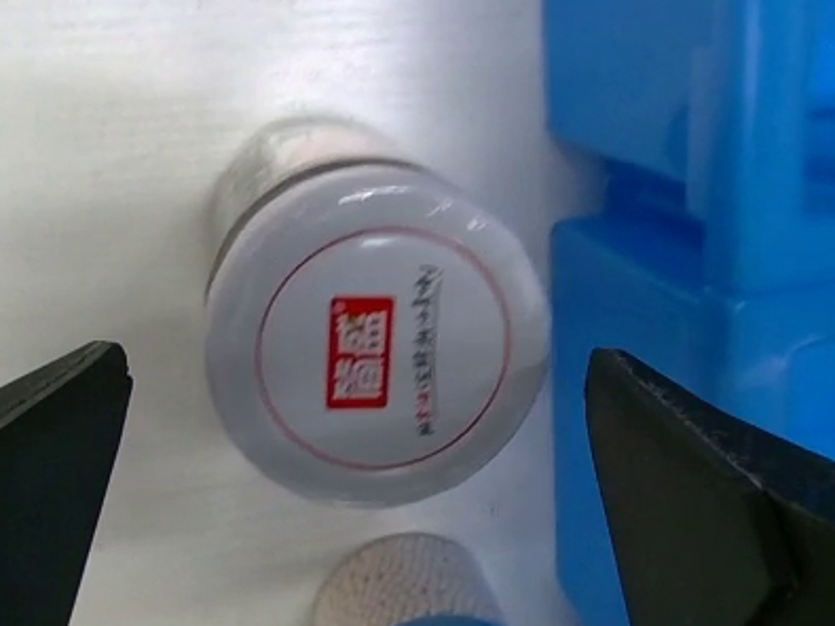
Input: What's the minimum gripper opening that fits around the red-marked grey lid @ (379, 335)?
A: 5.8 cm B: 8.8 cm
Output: A: 5.8 cm
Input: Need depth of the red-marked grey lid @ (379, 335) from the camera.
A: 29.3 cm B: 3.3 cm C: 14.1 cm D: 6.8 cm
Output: C: 14.1 cm
